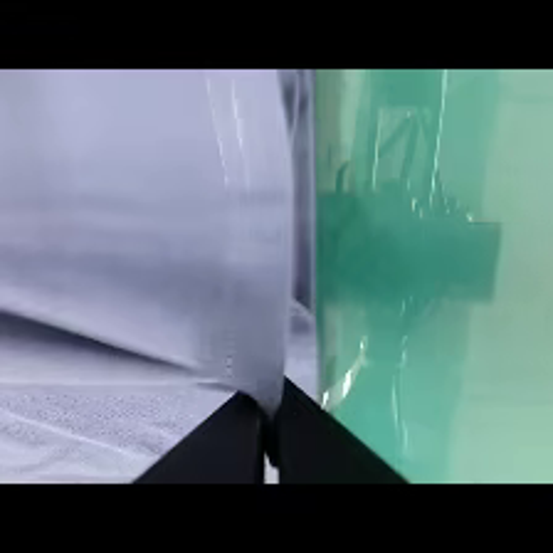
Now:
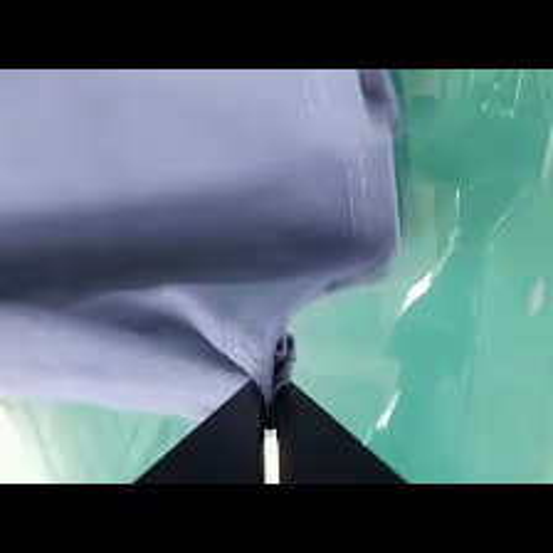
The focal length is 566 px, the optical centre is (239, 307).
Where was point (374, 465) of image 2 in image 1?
on the gripper
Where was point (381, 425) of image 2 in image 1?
out of view
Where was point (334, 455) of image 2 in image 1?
on the gripper
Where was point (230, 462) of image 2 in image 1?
on the gripper
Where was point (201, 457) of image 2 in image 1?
on the gripper
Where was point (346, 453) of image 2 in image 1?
on the gripper
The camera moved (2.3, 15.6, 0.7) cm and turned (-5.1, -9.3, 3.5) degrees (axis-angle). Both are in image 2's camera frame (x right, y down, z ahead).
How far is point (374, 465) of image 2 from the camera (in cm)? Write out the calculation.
Match in image 1: it moves with the camera, so can't triangulate
Depth ≈ 11.2 cm
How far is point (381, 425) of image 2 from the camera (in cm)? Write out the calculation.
Match in image 1: out of view, so can't triangulate
Depth ≈ 33.9 cm
